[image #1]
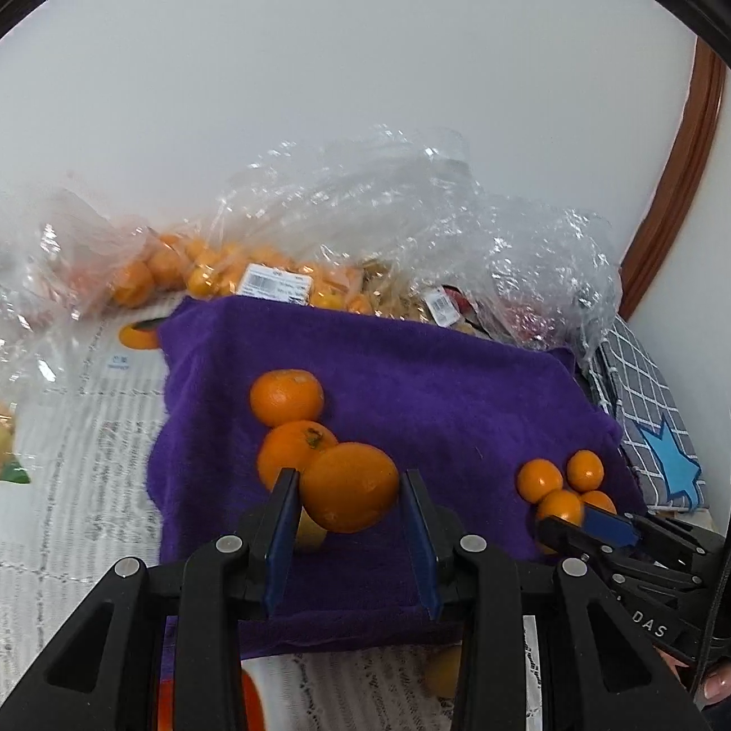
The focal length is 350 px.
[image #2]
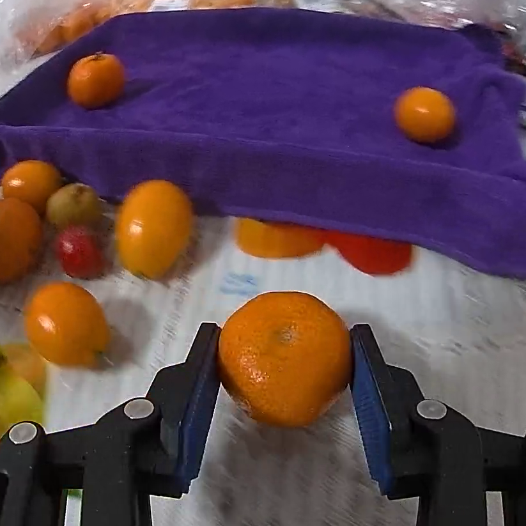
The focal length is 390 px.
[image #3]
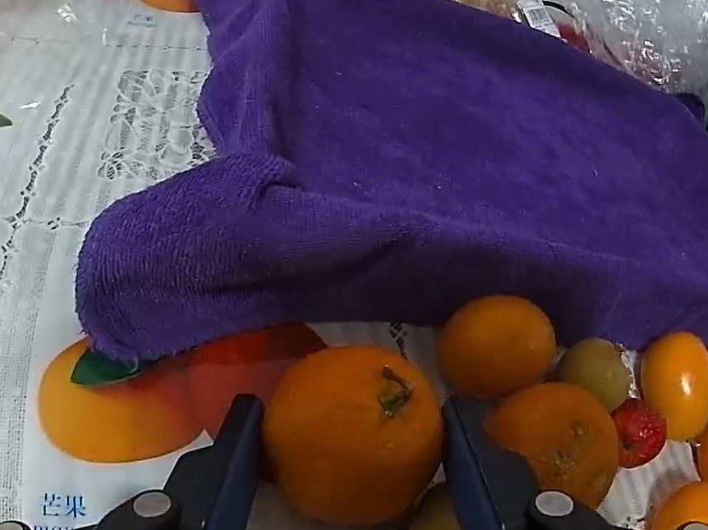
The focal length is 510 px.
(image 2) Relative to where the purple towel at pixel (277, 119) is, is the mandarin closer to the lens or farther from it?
closer
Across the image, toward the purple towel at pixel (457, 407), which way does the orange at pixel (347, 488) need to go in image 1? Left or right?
right
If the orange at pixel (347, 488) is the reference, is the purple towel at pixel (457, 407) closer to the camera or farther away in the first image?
farther
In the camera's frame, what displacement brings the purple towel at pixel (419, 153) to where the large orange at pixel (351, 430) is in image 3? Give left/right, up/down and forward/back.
0.029 metres left / 0.085 metres down / 0.115 metres back
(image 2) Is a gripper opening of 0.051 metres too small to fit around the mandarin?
no
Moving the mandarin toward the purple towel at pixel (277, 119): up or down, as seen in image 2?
up
